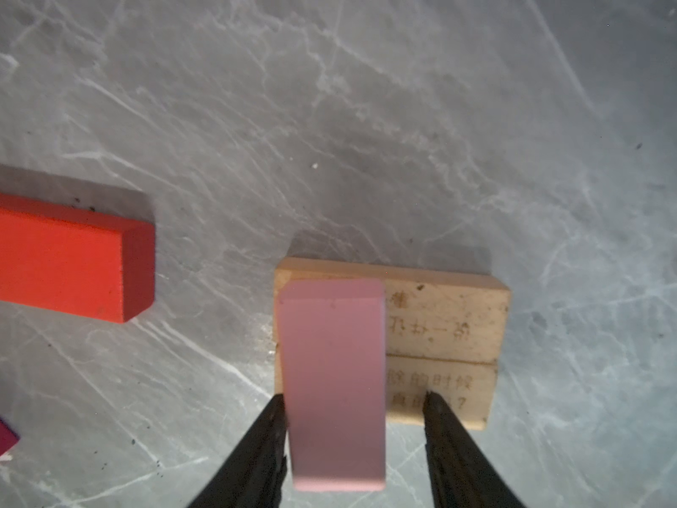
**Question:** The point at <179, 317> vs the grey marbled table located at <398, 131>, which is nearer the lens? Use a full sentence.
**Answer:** When the point at <179, 317> and the grey marbled table located at <398, 131> are compared by distance to the camera, the closer is the grey marbled table located at <398, 131>.

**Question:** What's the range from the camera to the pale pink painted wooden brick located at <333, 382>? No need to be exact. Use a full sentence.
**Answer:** As far as I can tell, the pale pink painted wooden brick located at <333, 382> is 8 centimeters from the camera.

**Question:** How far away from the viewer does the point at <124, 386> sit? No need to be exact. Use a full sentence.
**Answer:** The range from the camera to the point at <124, 386> is 12 centimeters.

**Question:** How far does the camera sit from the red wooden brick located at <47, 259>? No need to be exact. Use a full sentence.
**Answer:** The camera sees the red wooden brick located at <47, 259> at a depth of 9 centimeters.

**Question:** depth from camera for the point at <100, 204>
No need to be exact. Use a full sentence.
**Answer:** From the lens, the point at <100, 204> is about 11 centimeters away.

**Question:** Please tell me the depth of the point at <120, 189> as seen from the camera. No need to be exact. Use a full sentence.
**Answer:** Measured from the camera, the point at <120, 189> is 10 centimeters away.

